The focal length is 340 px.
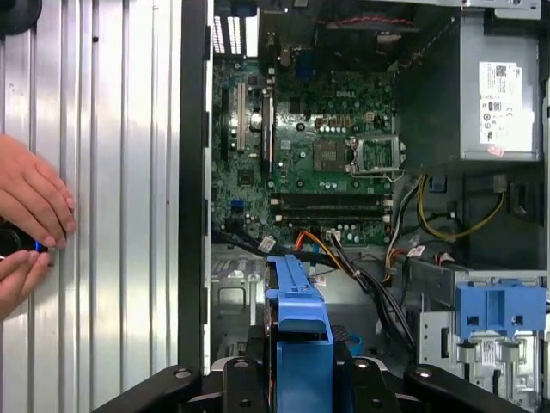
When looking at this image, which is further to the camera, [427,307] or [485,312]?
[427,307]

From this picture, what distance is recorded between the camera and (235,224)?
396 mm

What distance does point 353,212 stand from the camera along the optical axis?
44.8 cm

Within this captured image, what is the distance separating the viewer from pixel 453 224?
0.47m

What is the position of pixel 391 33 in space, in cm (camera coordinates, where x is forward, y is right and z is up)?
(33.0, 11.6, 17.2)

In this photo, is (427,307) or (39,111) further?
(39,111)

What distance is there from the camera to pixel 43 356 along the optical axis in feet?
1.47

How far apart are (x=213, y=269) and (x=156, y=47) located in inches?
12.54

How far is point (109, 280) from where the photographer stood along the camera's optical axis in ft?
1.49

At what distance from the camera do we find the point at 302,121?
17.83 inches

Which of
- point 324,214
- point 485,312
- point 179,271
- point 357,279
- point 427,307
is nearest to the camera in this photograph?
point 179,271

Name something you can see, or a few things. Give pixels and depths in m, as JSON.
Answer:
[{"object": "disk", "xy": [301, 330], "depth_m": 0.127}]

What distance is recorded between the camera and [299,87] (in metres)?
0.45

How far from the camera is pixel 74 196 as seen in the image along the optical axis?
45.3cm

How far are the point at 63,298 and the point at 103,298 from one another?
0.06 m

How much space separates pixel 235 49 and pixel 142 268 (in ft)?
1.01

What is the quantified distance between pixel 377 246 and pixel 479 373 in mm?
187

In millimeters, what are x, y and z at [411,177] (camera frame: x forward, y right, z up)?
(470, 191, 45)
